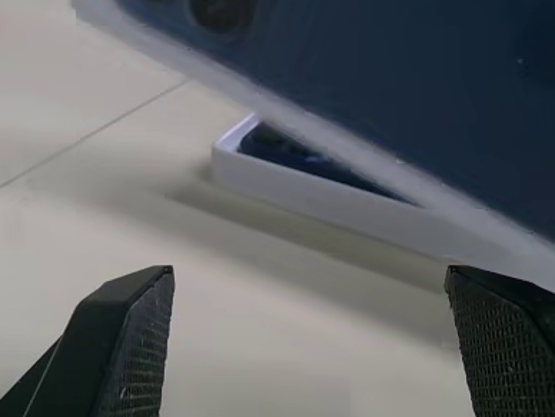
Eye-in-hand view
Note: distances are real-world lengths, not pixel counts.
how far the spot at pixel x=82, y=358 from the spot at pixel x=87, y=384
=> 0.5 centimetres
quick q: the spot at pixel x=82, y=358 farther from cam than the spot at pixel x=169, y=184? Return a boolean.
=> false
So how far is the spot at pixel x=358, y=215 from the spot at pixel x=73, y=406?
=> 18.0 centimetres
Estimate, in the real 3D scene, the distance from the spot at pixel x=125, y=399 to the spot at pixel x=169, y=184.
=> 20.7 centimetres
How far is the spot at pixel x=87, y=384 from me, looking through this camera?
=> 6.5 centimetres
